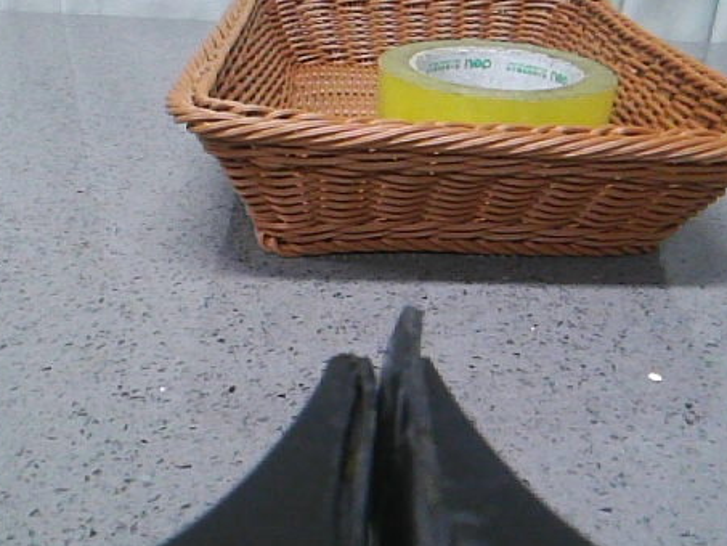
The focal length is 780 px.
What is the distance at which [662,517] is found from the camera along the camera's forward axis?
207mm

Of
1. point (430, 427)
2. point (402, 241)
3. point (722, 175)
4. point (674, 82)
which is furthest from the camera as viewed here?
point (674, 82)

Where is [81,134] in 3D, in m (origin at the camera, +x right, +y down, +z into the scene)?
(-0.159, -0.079, 0.449)

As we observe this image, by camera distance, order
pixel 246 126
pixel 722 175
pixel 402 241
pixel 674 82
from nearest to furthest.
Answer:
pixel 246 126 < pixel 722 175 < pixel 402 241 < pixel 674 82

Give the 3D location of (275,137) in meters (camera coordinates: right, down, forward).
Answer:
(-0.030, -0.046, 0.267)

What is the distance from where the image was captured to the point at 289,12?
1.812ft

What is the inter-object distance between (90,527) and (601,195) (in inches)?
8.17

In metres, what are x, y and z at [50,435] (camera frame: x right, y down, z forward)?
(-0.088, 0.046, 0.228)

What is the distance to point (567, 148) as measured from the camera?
271mm

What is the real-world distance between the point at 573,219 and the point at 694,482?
0.399 ft

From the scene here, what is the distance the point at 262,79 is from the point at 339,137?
0.184 meters

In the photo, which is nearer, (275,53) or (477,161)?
(477,161)

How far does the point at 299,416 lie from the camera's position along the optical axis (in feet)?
0.330

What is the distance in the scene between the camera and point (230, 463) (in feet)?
0.721

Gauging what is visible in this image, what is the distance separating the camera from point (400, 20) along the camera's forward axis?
22.14 inches

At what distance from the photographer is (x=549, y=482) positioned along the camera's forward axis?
217 mm

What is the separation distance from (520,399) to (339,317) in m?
0.074

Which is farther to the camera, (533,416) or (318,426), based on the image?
(533,416)

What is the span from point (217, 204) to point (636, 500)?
0.231 metres

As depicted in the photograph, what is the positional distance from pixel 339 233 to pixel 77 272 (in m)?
0.102

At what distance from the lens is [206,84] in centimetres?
30.8

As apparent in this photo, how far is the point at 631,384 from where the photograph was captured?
0.842ft

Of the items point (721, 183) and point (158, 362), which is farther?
point (721, 183)
